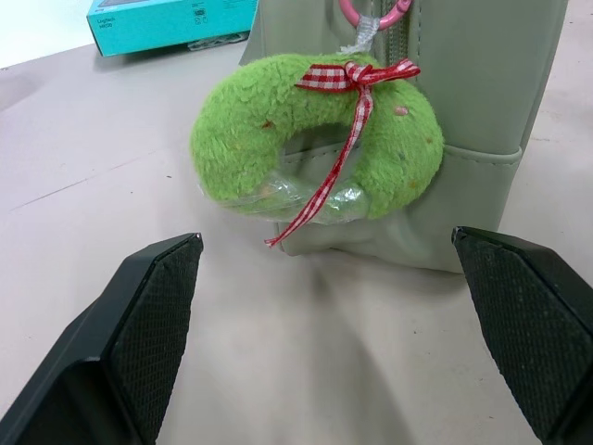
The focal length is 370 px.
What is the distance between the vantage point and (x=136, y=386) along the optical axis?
6.2 centimetres

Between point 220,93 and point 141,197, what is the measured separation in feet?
0.497

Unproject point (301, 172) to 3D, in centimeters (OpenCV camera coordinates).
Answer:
(0.1, -1.7, 12.9)

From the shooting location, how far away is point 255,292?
0.171m

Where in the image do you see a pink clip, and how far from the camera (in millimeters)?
[371,16], 119 millimeters

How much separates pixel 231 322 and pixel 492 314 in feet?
0.358

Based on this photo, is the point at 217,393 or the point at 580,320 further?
the point at 217,393

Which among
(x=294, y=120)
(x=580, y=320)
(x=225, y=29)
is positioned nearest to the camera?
(x=580, y=320)

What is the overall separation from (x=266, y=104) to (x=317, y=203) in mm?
35

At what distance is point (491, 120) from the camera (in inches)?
4.51

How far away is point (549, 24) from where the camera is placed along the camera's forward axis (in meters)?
0.097

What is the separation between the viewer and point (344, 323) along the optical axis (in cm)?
15.4

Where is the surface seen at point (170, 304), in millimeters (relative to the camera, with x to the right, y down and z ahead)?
(-27, 18, 77)

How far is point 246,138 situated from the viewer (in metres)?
0.114

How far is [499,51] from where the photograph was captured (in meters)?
0.106

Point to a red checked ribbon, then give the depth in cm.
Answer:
[355,80], 10.6 cm

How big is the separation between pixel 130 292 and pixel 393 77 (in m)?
0.091

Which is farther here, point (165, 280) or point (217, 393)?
point (217, 393)

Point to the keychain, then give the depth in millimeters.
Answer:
(314, 139), 124 millimeters

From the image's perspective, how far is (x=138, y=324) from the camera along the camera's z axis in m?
0.064
